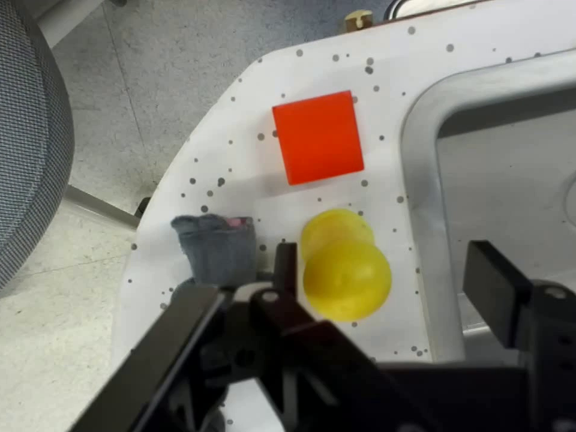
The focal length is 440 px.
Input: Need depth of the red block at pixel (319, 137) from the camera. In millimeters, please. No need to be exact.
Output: 157 millimeters
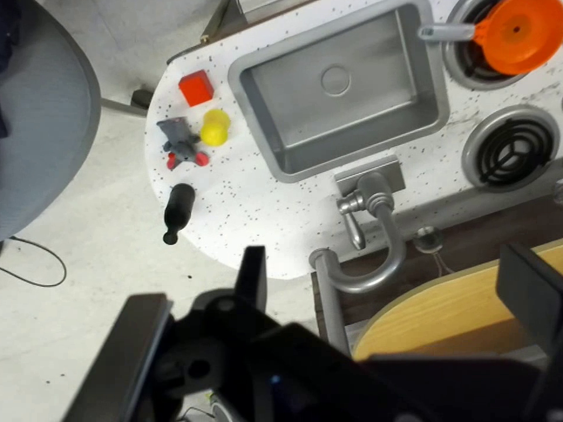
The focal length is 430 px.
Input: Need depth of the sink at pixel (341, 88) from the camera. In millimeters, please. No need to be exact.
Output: 597 millimeters
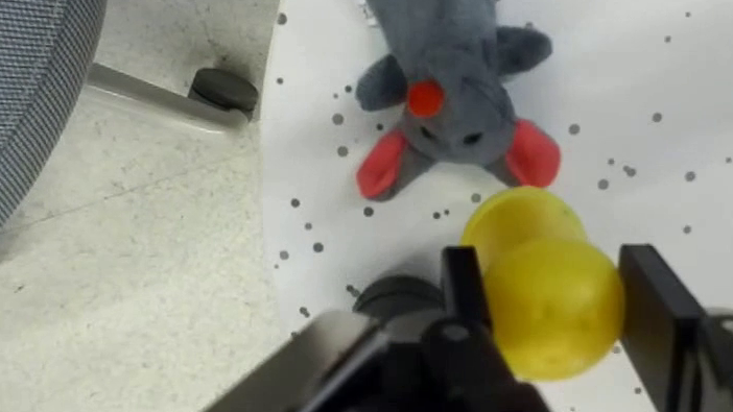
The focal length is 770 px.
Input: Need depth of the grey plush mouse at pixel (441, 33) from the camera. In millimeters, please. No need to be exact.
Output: 185 millimeters
